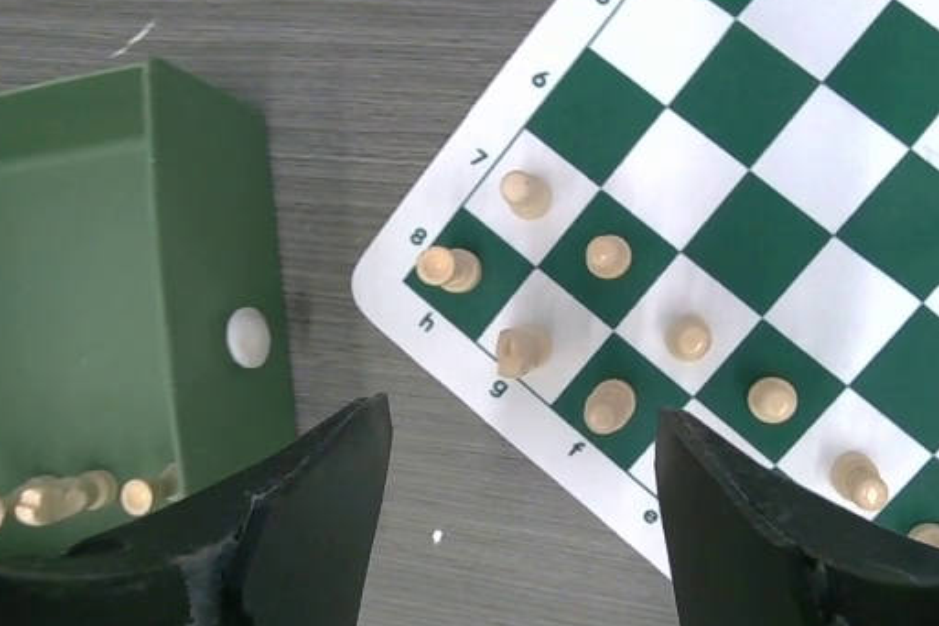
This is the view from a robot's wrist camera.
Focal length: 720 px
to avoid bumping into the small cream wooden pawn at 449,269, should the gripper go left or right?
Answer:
right
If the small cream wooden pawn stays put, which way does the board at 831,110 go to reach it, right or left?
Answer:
left
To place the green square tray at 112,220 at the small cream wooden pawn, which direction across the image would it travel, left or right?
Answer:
right
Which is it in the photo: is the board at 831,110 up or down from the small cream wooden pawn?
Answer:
up
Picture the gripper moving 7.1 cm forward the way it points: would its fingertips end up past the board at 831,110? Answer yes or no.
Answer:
No
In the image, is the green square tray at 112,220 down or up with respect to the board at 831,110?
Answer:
down
